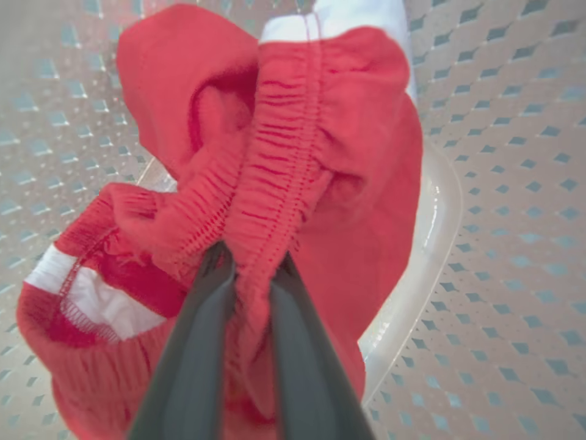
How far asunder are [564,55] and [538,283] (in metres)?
0.09

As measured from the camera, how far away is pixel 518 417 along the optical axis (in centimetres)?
11.8

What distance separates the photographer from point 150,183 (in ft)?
0.59

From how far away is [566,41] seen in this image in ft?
0.34

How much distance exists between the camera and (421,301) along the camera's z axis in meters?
0.18

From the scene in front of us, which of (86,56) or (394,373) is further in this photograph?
(394,373)

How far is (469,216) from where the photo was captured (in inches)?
6.70

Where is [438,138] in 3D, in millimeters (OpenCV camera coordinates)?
(79, -45, 172)

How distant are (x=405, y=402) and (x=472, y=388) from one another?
37mm

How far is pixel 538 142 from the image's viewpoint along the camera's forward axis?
133 millimetres

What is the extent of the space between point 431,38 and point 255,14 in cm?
8.0

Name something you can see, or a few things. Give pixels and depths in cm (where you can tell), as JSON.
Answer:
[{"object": "perforated basket wall", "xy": [536, 183], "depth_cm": 13.9}, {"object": "shorts", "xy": [340, 153]}]

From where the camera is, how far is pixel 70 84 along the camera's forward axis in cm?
10.8

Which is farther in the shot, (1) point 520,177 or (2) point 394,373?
(2) point 394,373

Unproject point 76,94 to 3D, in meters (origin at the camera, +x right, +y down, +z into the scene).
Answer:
(-0.092, -0.054, 0.114)

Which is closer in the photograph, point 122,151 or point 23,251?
point 23,251

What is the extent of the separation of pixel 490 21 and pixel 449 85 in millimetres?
34

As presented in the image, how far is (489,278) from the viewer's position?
0.15 m
